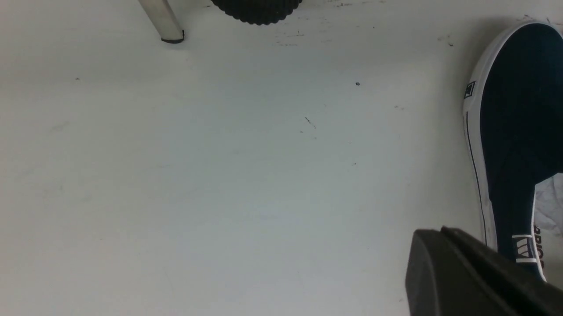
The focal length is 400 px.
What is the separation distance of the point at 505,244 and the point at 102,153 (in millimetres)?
366

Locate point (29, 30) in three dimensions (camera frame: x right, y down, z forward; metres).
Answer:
(-0.264, -0.137, 0.413)

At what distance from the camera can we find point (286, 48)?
0.412 metres

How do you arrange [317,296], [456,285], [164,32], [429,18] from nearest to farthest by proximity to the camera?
[456,285], [317,296], [164,32], [429,18]

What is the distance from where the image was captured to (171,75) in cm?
40.3

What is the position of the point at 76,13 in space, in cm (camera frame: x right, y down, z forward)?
(-21.7, -15.7, 41.8)

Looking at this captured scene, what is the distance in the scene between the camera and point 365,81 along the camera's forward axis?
0.403 meters

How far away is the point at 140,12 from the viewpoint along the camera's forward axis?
1.373 ft

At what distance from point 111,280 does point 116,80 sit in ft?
0.637

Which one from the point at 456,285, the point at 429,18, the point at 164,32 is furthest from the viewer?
the point at 429,18

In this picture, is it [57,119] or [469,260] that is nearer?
[469,260]

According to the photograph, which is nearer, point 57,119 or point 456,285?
point 456,285

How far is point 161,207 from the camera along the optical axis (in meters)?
0.372

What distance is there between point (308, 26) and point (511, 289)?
1.220 feet

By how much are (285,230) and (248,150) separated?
85 millimetres

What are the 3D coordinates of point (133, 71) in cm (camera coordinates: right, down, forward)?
(-15.2, -9.3, 40.3)

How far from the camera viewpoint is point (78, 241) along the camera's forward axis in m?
0.364

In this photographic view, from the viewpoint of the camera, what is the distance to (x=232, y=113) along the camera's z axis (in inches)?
15.52

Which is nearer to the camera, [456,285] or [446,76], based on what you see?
[456,285]

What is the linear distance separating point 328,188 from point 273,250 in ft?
0.253

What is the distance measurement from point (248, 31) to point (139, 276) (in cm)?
26.3

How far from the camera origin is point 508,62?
354 mm

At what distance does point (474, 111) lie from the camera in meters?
0.357
